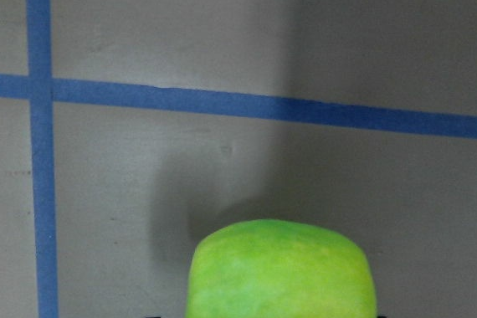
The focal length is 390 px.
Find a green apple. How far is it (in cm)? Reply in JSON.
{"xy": [281, 313], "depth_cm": 12.2}
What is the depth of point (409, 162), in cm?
17.7
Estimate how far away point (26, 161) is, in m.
0.18
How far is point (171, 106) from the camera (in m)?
0.17
